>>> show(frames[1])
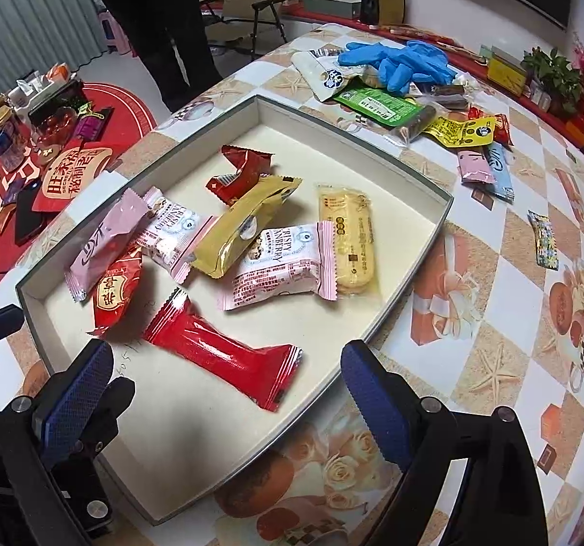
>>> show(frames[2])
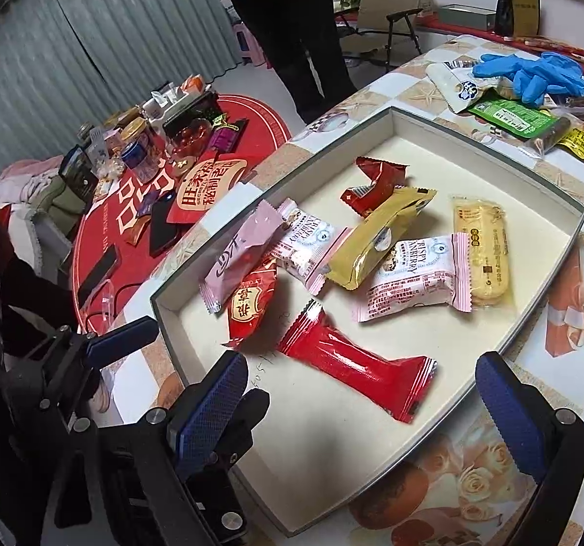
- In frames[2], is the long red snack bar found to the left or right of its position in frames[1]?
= right
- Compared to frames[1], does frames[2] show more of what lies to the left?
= yes
